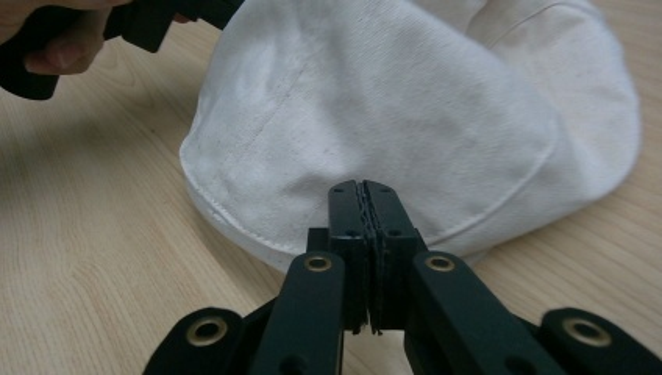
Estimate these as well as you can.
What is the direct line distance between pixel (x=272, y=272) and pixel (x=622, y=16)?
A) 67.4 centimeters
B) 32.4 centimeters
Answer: B)
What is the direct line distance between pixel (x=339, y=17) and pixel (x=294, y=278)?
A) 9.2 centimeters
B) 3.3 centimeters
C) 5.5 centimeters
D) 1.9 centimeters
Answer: A)
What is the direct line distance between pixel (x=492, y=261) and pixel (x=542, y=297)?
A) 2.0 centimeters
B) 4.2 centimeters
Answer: A)
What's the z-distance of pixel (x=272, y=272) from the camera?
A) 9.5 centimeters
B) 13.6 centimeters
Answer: B)
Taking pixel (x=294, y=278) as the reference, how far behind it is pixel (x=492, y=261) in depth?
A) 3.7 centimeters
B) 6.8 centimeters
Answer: B)
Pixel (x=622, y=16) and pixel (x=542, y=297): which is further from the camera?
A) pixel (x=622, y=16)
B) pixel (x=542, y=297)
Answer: A)
